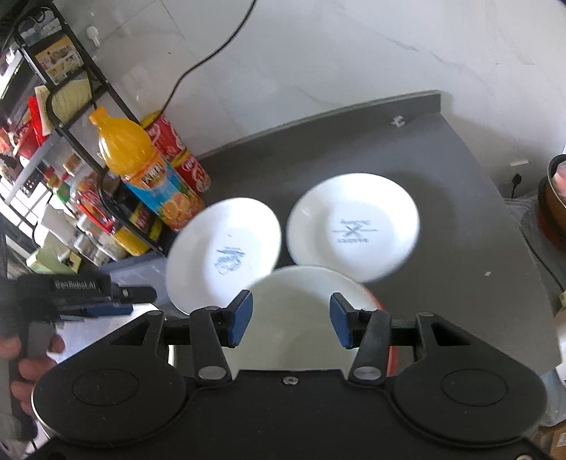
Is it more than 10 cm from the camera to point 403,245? Yep.
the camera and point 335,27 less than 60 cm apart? Yep.
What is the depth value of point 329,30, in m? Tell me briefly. Point 329,30 is at a depth of 0.335 m.
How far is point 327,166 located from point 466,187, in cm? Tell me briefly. Measured in 3D, the distance from point 327,166 to point 466,187 is 24.0 cm.
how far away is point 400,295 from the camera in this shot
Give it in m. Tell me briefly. The camera sees point 400,295 at a depth of 0.288 m.
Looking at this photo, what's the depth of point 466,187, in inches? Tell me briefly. The camera is separated from point 466,187 by 13.1 in.
